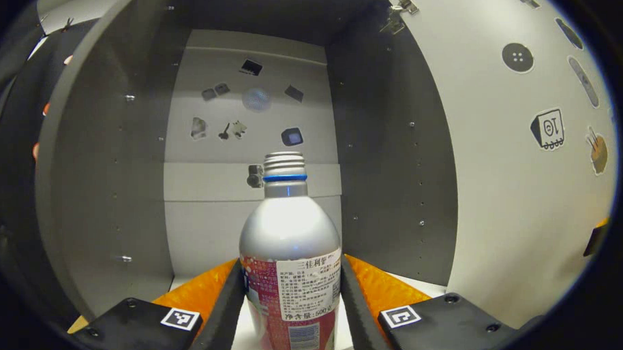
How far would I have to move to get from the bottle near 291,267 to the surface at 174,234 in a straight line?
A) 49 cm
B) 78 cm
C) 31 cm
C)
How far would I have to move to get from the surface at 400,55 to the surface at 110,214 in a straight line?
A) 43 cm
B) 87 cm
A)
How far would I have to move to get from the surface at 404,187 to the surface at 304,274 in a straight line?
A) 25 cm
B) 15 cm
A)
